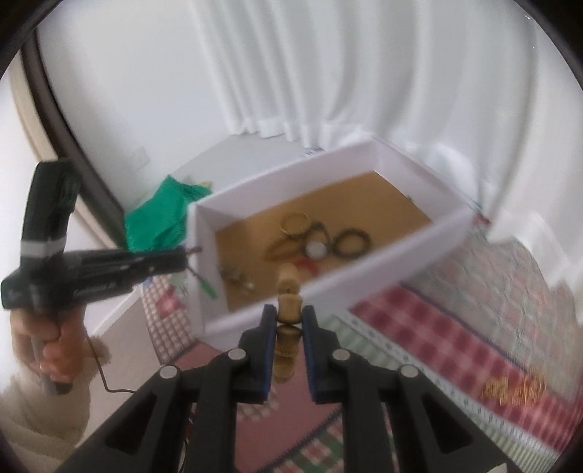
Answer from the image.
I'd like the distance from the camera to point 428,146. Give it in inches.
16.7 inches
Of point 386,71 and point 142,245, which has the smaller depth?
point 386,71
Could you estimate how much farther point 99,307 is from the camera than point 256,318 in inches?
33.0 inches
Please estimate how far point 471,270 lies from point 142,245. Give it in inches.
30.6 inches
